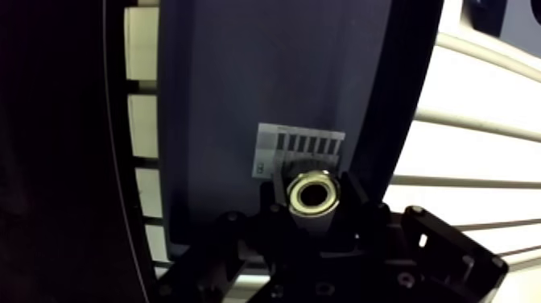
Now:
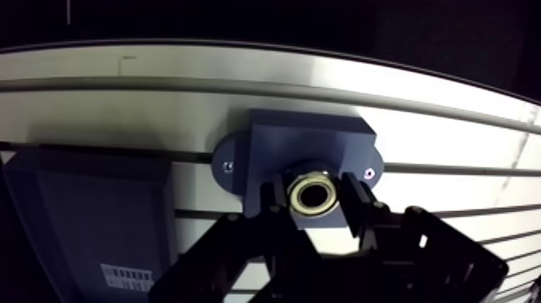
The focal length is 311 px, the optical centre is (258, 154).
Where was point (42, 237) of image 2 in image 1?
[173, 54]
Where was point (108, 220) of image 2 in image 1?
[313, 25]
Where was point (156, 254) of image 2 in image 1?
[366, 96]
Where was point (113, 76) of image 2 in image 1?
out of view
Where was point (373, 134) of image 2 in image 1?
out of view
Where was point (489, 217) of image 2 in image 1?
out of view
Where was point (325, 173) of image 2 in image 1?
moved
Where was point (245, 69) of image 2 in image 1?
out of view
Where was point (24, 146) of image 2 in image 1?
out of view
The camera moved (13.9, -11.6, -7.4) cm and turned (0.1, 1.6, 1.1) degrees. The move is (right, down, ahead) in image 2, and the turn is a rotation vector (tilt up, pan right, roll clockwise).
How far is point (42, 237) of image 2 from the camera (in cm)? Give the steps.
Same point in image 1: (173, 54)
Lens distortion: too large to triangulate
Depth ≈ 20.9 cm
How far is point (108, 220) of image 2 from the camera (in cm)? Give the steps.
Same point in image 1: (313, 25)
Lens distortion: too large to triangulate
Depth ≈ 21.8 cm
